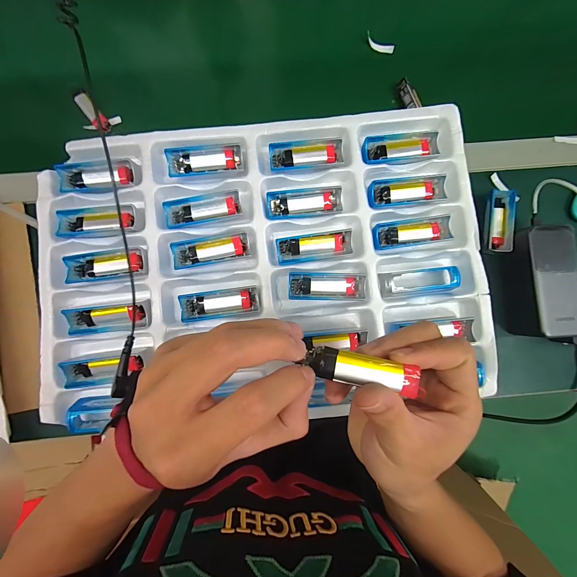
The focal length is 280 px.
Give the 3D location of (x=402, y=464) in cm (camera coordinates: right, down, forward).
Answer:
(6.6, 10.2, 16.5)

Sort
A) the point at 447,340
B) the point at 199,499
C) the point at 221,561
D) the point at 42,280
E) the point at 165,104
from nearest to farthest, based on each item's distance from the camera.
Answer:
the point at 447,340 → the point at 221,561 → the point at 199,499 → the point at 42,280 → the point at 165,104

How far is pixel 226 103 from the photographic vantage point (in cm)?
98.8

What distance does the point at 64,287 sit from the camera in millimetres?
292

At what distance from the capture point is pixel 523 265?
339 millimetres

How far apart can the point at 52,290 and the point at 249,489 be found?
278 millimetres

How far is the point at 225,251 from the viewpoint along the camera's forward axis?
299 mm

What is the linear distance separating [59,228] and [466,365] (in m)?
0.381

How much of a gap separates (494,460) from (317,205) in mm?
1265

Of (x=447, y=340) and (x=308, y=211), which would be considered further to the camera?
(x=308, y=211)

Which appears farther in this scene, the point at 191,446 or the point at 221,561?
the point at 221,561

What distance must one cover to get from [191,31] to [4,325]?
0.929 meters

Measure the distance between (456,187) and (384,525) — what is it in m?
0.344

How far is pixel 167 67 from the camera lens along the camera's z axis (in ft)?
2.884

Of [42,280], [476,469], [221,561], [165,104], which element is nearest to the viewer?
[221,561]

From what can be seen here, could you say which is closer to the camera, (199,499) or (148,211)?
(199,499)

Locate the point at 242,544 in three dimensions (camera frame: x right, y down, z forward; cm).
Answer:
(-3.4, 19.0, 21.1)

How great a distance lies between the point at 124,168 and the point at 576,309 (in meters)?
0.523

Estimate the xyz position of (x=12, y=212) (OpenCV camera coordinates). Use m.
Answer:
(-0.365, -0.100, 0.376)

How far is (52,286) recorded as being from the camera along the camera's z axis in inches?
11.49

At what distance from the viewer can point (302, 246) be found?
11.88 inches

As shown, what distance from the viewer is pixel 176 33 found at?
82.3cm

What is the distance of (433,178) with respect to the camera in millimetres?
310
